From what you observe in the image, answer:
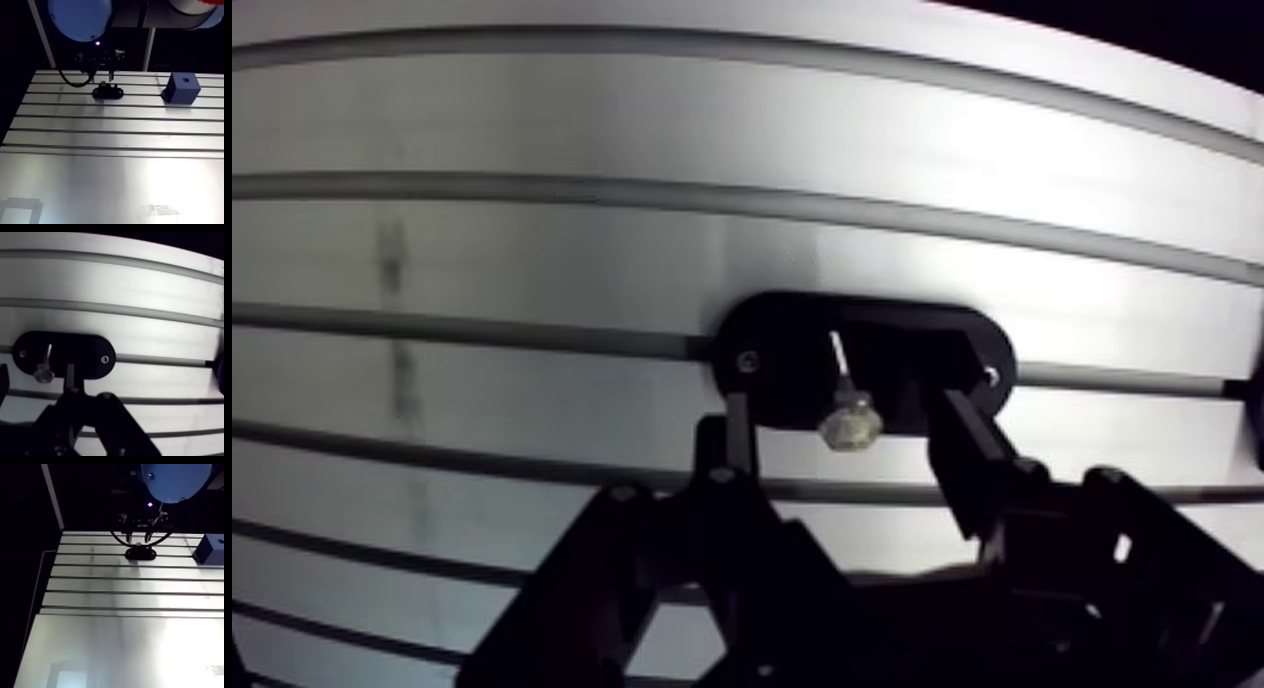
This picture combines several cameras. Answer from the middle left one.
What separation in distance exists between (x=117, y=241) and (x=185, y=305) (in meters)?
0.097

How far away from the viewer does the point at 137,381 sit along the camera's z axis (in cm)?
25.1

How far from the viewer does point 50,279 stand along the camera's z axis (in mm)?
210

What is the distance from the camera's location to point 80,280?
0.705ft

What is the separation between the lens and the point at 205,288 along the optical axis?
0.236 metres

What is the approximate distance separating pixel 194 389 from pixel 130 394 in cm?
8.4

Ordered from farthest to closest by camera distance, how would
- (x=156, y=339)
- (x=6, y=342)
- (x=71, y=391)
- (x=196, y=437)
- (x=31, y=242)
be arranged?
(x=196, y=437), (x=156, y=339), (x=6, y=342), (x=31, y=242), (x=71, y=391)

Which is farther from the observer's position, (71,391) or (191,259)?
(191,259)

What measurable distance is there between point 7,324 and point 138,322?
0.441 feet

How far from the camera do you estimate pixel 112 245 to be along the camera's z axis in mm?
211

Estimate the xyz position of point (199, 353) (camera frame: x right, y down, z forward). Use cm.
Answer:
(10.4, 1.1, 25.5)

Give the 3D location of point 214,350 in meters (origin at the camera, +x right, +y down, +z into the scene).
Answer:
(0.125, 0.007, 0.257)

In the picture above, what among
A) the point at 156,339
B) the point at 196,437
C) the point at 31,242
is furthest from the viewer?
the point at 196,437

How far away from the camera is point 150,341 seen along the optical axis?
0.242 m

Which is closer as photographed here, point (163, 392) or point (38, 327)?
point (38, 327)

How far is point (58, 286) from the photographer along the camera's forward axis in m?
0.213

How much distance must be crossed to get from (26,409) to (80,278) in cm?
15.6

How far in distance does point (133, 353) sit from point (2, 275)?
6.20 inches

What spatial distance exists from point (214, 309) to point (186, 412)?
130 millimetres

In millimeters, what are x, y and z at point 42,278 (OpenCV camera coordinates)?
(-66, -65, 208)

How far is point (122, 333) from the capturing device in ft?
0.770

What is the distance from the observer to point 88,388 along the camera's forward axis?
24.3 cm
